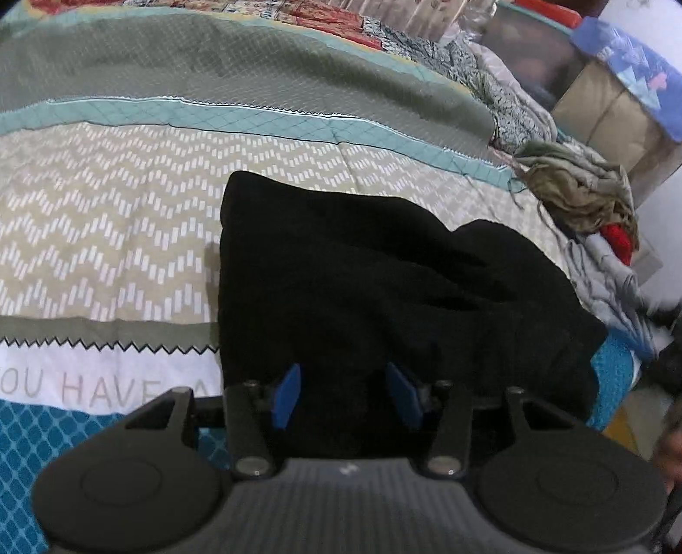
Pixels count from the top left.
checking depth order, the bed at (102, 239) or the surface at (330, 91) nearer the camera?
bed at (102, 239)

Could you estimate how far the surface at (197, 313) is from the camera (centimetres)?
18.4

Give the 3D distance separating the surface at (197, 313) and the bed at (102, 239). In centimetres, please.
9.8

